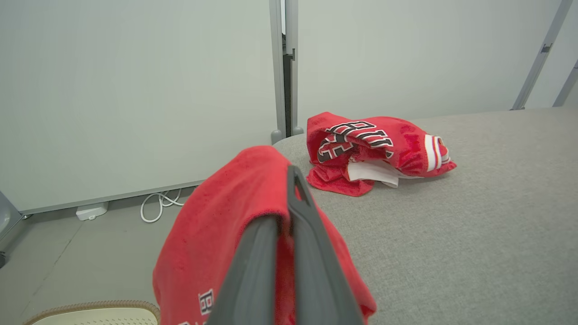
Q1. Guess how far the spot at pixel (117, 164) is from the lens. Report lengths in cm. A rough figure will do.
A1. roughly 70 centimetres

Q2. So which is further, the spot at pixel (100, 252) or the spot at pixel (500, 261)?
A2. the spot at pixel (100, 252)

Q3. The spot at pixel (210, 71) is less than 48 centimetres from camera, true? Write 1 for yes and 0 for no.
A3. 0

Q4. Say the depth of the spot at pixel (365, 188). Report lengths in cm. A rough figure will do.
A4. roughly 31 centimetres

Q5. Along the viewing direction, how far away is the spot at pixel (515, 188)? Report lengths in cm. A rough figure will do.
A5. roughly 30 centimetres

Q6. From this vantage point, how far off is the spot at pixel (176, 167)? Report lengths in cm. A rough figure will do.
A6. roughly 76 centimetres

